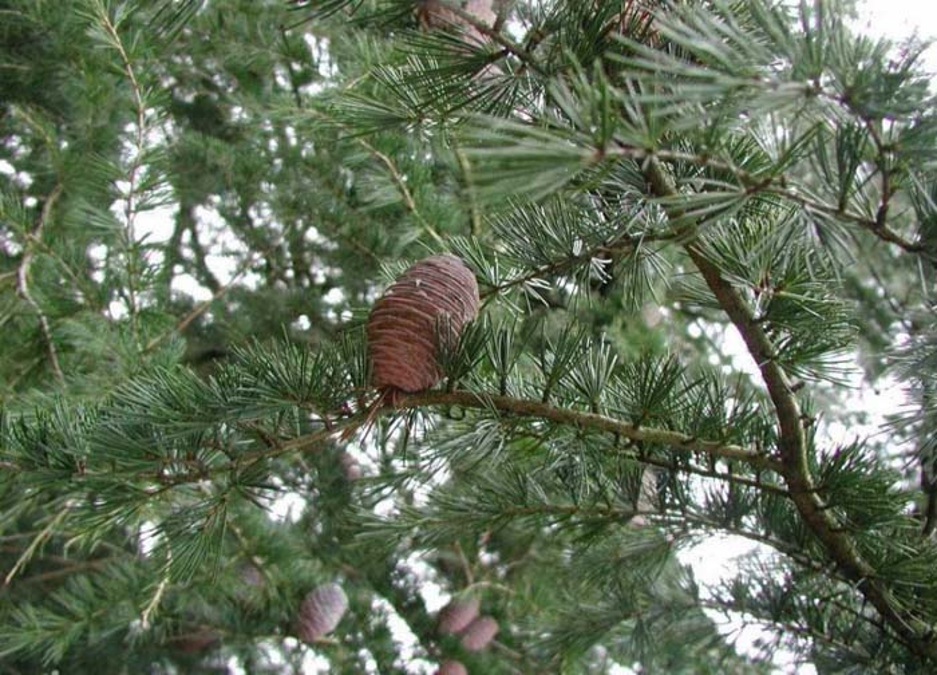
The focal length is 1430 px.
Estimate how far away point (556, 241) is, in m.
0.91
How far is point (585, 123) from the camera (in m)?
0.66
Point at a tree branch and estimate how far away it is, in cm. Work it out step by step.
Pixel: (26, 280)
Edge pixels: (52, 189), (56, 379)
Span in pixels = √((56 - 52)² + (379 - 189)²) = 190 px
True span ≈ 20.8 cm
Distance from the camera = focal length · true span / span in pixels = 1430 · 20.8 / 190 = 156.5 cm
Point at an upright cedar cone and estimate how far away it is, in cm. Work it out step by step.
Pixel: (419, 322)
Edge pixels: (380, 389), (457, 257)
Span in pixels = √((457 - 380)² + (389 - 257)²) = 153 px
True span ≈ 9.0 cm
Distance from the camera = focal length · true span / span in pixels = 1430 · 9.0 / 153 = 84.1 cm
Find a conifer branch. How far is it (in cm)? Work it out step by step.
Pixel: (588, 422)
Edge pixels: (403, 395), (778, 465)
Span in pixels = √((778 - 403)² + (465 - 395)²) = 381 px
True span ≈ 23.3 cm
Distance from the camera = focal length · true span / span in pixels = 1430 · 23.3 / 381 = 87.5 cm
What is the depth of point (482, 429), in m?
0.87
